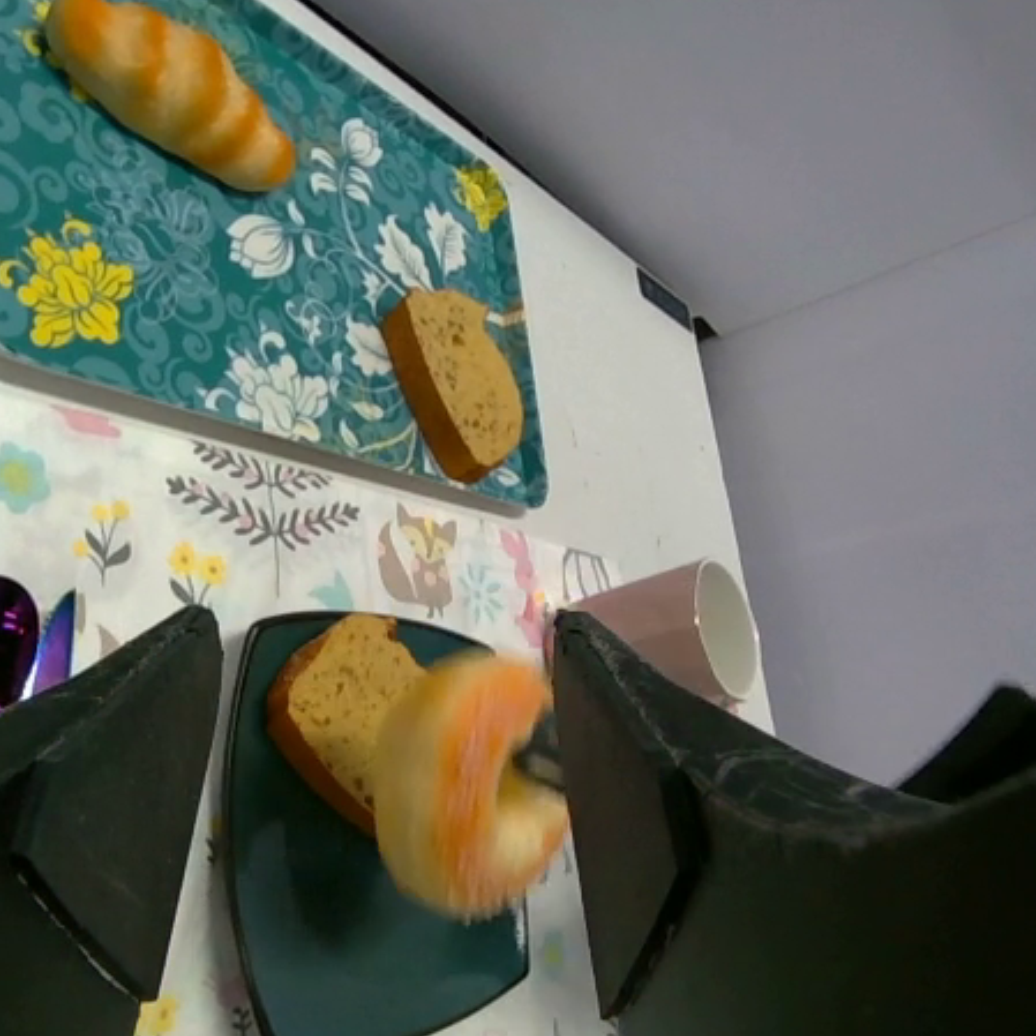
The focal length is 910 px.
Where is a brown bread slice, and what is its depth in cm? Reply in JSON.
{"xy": [458, 379], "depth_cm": 53.2}
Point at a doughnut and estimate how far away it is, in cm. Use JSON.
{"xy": [471, 829], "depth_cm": 29.4}
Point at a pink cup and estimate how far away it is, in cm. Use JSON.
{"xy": [681, 617], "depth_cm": 49.9}
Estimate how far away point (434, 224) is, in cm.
60.3
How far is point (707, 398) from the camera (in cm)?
91.1
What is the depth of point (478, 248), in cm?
63.7
